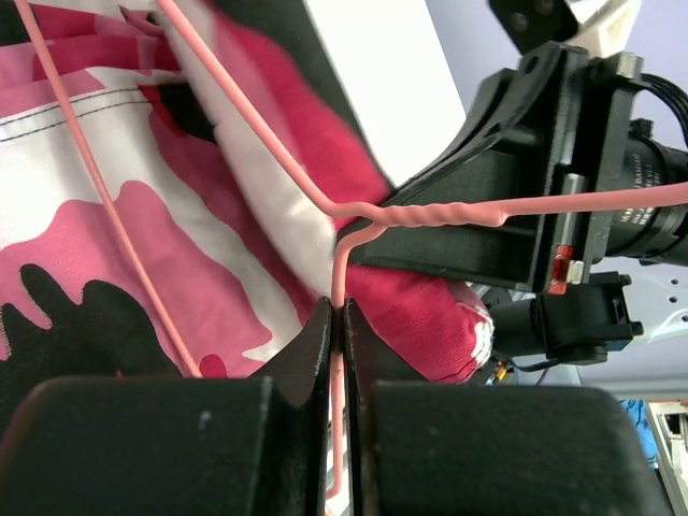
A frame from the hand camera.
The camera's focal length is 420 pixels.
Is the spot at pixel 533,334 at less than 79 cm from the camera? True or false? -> true
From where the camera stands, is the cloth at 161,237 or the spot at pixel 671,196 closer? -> the spot at pixel 671,196
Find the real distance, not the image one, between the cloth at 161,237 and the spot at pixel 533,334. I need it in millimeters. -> 381 mm
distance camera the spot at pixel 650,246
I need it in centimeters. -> 19.6 cm
